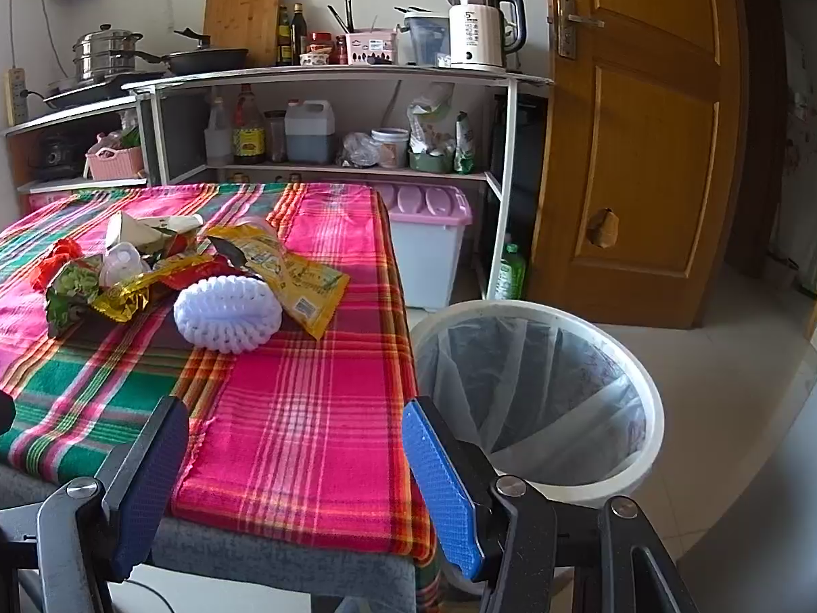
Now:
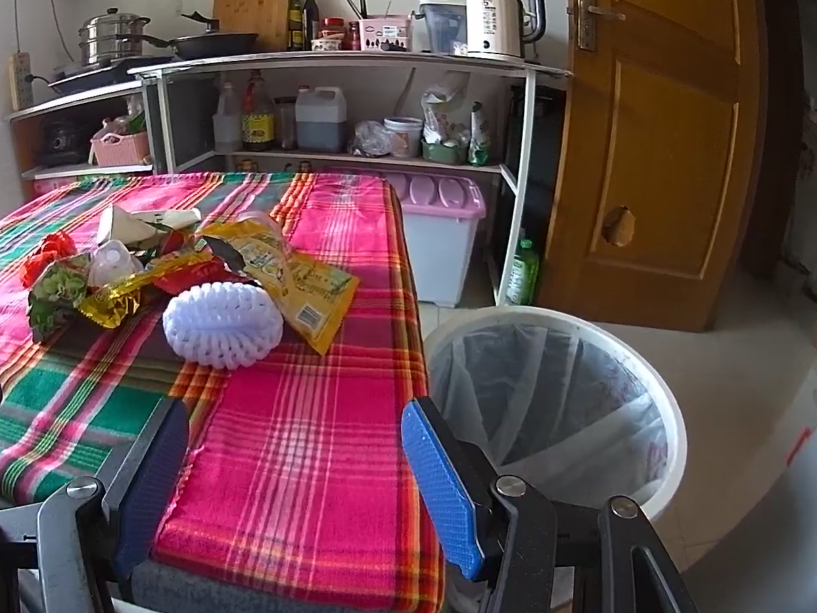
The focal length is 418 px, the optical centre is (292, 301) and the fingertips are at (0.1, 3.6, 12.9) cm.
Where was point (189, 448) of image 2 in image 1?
[202, 420]
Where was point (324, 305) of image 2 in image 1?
[318, 298]
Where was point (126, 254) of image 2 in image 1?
[136, 255]
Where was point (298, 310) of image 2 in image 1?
[295, 302]
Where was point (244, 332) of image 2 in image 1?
[247, 319]
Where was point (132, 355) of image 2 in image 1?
[144, 345]
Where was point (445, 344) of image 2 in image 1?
[431, 336]
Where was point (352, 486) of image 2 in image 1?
[348, 447]
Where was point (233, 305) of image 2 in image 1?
[238, 295]
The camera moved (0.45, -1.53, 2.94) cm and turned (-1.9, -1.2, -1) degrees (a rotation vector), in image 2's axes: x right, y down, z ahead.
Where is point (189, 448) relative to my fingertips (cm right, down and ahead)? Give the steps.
Match in image 1: (202, 420)
Lens distortion: too large to triangulate
Depth by eye ≈ 19.2 cm
Right of the camera ≈ -5.0 cm
Down from the camera ≈ 7.3 cm
From the fingertips = (right, down, depth) - fingertips = (-5.0, 7.3, 19.2) - (0.1, 3.6, 12.9) = (-5.1, 3.7, 6.3) cm
If I closed now, would that point be between the fingertips? no
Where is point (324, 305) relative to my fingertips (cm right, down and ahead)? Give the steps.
Match in image 1: (318, 298)
Lens distortion: small
Corrected for the turn = (318, 298) rotated by (1.9, 1.2, 1) degrees = (327, 285)
Disparity in y = 285 - 305 = -20 px
Pixels from centre = 285 - 301 = -16 px
Depth = (focal length × move down - pixels from centre × move ahead) / disparity = (418 × (-1.53) - (-16) × 2.94) / (-20) = (-639.54 - (-47.04)) / (-20) = -592.5 / (-20) = 29.6 cm
Right of the camera = (x - centre x) × depth / focal length = (324 - 292) × 29.6 / 418 = 2.3 cm
Down from the camera = (y - centre y) × depth / focal length = (305 - 301) × 29.6 / 418 = 0.3 cm
From the fingertips = (right, down, depth) - fingertips = (2.3, 0.3, 29.6) - (0.1, 3.6, 12.9) = (2.2, -3.3, 16.7) cm
If I closed now, would that point be between the fingertips? no
